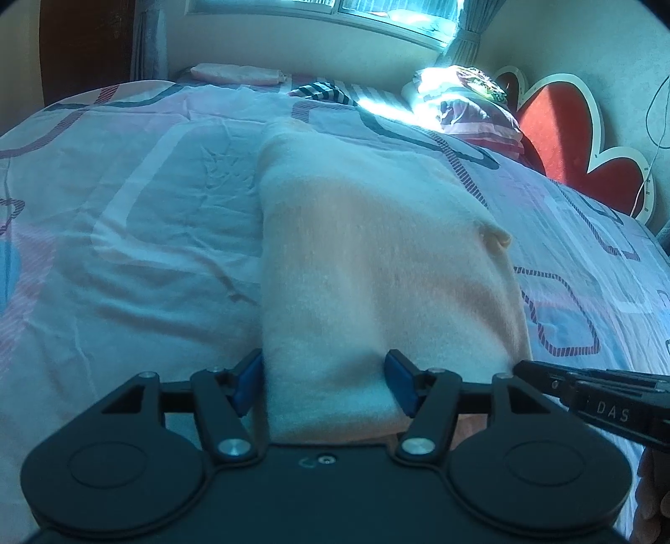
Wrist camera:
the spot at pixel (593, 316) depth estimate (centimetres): 25.6
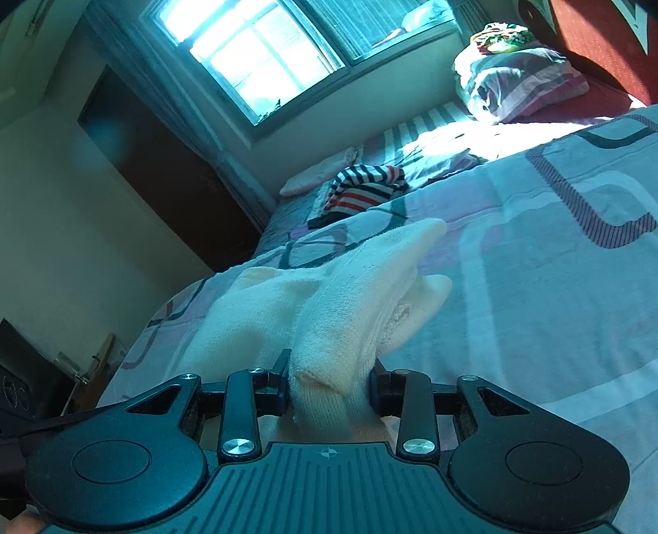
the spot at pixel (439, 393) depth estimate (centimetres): 8.4
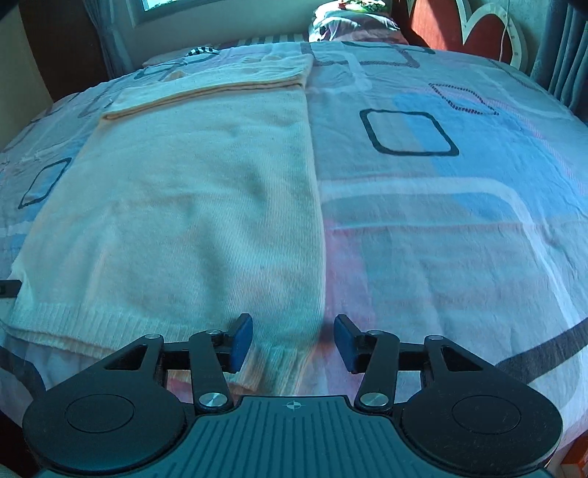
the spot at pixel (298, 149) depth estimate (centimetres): 26.2
